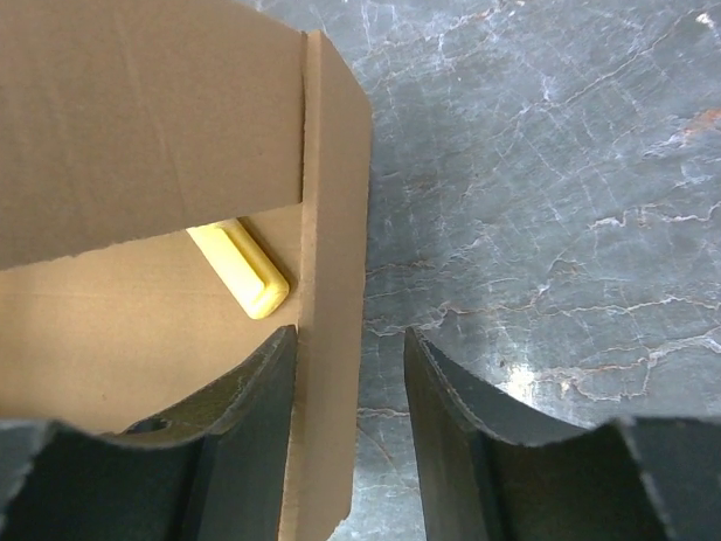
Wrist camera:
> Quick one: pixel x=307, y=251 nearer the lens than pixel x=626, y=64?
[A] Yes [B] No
A
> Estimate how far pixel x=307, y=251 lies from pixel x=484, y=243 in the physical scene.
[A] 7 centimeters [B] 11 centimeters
B
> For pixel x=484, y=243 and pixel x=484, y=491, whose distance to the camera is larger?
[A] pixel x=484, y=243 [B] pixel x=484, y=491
A
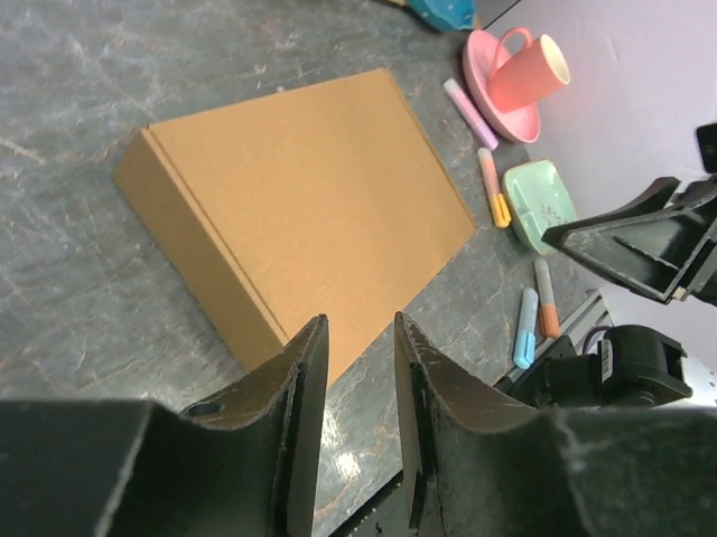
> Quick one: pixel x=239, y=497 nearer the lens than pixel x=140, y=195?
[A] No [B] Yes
B
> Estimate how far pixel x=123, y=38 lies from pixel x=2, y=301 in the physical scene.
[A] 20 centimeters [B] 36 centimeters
A
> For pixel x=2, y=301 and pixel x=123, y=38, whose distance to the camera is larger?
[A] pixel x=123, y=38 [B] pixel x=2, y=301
A
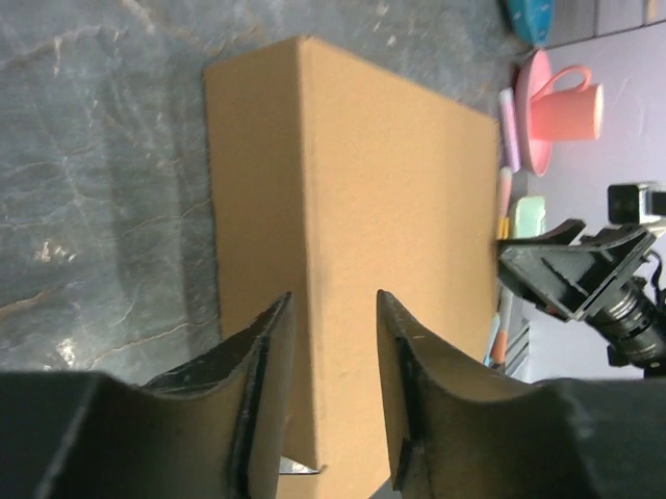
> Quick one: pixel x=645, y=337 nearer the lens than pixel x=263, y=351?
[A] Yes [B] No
B
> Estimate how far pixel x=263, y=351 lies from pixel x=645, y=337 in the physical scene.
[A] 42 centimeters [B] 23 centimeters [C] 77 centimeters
A
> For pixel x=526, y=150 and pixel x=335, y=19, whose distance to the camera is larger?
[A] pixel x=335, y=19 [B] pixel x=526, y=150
B
